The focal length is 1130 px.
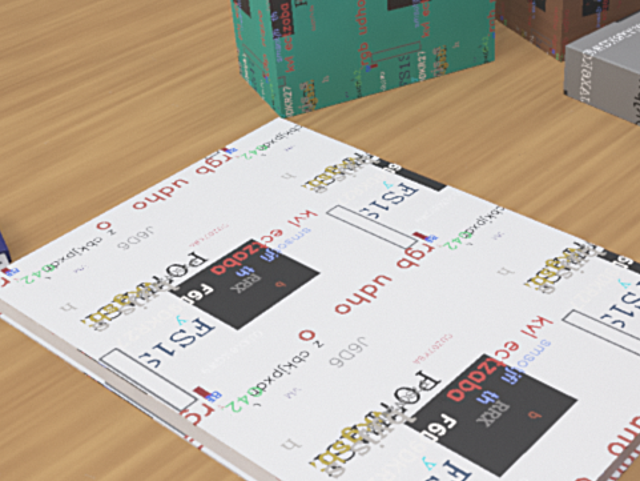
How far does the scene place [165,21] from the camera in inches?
27.05

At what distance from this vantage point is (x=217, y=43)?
2.156 ft

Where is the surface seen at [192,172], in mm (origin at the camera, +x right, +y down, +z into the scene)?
(-57, -30, 516)

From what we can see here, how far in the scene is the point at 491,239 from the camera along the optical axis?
45.5cm

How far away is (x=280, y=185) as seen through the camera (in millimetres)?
501

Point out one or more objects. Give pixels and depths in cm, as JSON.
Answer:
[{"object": "box", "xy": [361, 4], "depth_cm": 56.1}, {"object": "book", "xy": [375, 347], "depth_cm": 40.6}]

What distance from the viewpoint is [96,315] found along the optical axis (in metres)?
0.434

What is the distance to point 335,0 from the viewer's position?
554 mm

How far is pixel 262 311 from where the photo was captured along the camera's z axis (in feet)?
1.405

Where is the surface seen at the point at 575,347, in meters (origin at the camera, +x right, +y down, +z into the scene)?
(0.090, 0.038, 0.396)

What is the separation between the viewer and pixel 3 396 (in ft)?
1.375
